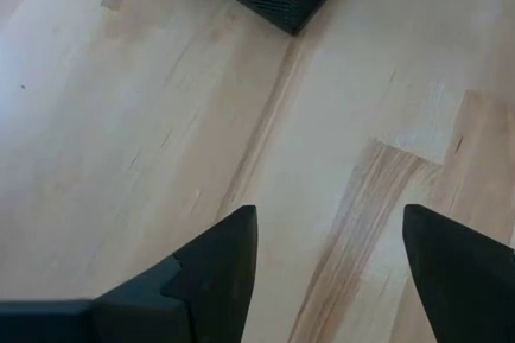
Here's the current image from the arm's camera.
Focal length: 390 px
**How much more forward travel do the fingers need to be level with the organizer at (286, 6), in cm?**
12.0 centimeters

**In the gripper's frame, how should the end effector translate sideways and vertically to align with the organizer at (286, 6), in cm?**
left: 1.6 centimeters, up: 6.0 centimeters

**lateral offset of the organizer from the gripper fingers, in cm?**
left: 1.6 centimeters

